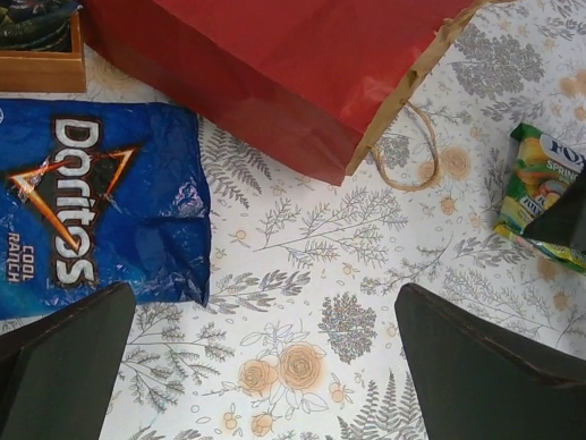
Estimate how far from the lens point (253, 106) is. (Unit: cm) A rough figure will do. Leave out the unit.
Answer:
31
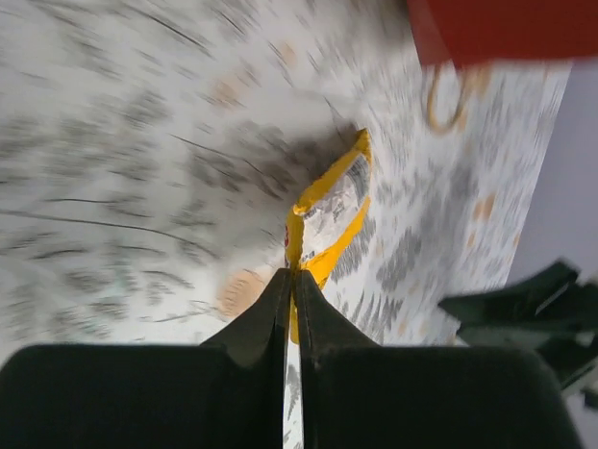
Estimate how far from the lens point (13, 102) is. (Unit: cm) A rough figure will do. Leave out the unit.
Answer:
11
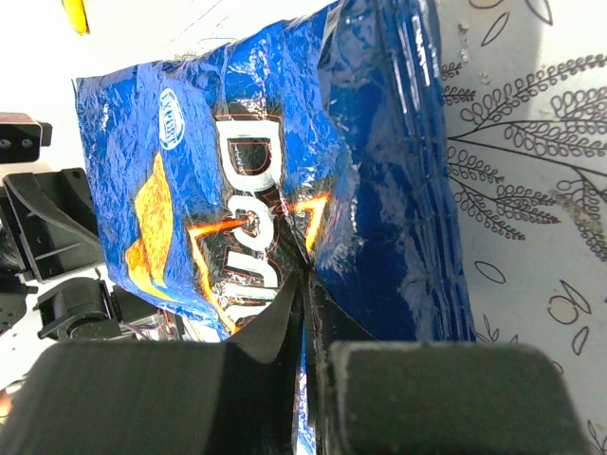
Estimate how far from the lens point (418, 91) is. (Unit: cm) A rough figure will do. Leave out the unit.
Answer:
9
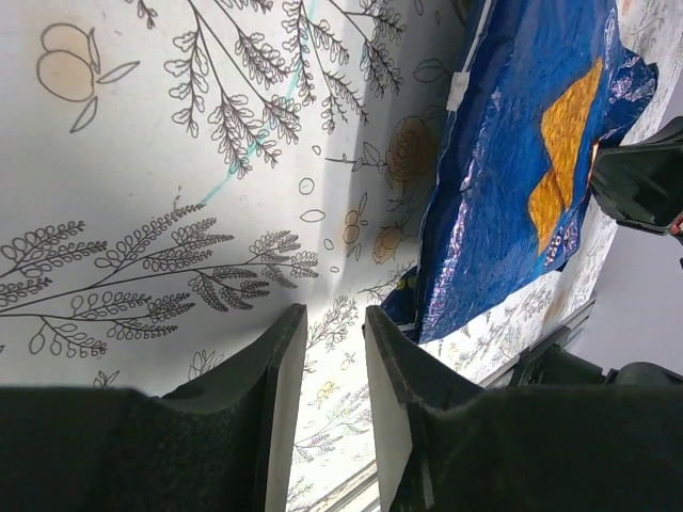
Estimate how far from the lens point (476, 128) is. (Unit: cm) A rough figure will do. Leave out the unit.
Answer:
13
